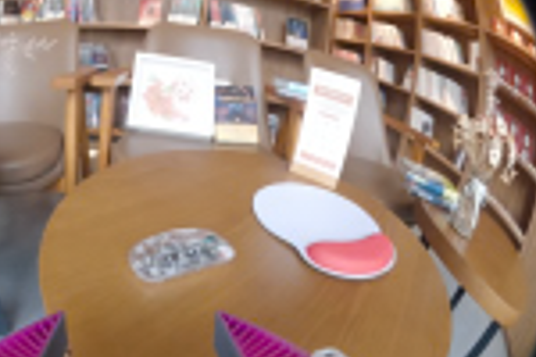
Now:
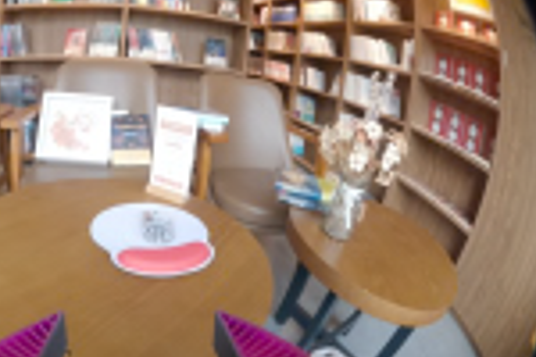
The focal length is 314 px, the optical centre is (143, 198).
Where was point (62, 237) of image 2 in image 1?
[223, 223]
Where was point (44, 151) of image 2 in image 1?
[137, 119]
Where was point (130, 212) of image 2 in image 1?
[294, 194]
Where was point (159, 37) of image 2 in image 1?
[241, 12]
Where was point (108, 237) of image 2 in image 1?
[284, 225]
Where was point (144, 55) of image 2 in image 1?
[227, 29]
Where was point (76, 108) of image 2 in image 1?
[174, 74]
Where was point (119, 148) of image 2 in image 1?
[223, 122]
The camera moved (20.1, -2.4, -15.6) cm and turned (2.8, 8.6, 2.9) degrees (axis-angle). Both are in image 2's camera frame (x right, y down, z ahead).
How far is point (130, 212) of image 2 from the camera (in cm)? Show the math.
In image 1: (294, 194)
Lens distortion: too large to triangulate
Depth by eye ≈ 68.6 cm
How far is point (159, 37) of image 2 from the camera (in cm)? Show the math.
In image 1: (241, 12)
Lens distortion: too large to triangulate
Depth by eye ≈ 196.6 cm
